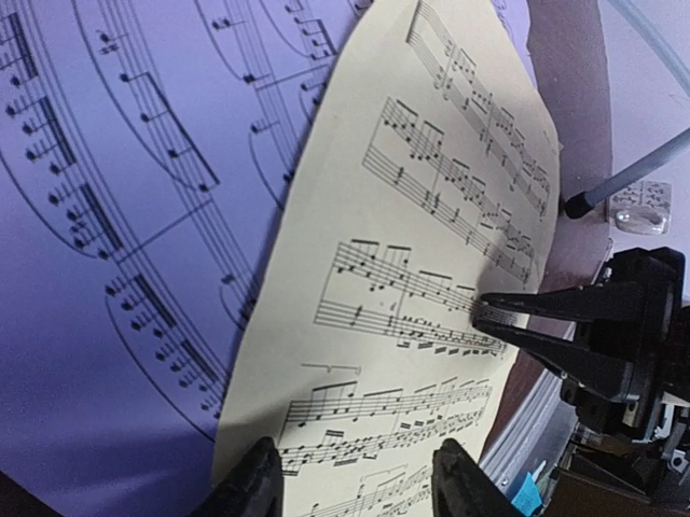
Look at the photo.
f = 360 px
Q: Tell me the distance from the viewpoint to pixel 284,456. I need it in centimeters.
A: roughly 9.9cm
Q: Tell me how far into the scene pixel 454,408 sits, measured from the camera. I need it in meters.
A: roughly 0.176m
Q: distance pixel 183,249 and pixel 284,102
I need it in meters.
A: roughly 0.042m
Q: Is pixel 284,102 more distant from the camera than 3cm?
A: yes
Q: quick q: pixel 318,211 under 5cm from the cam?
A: no
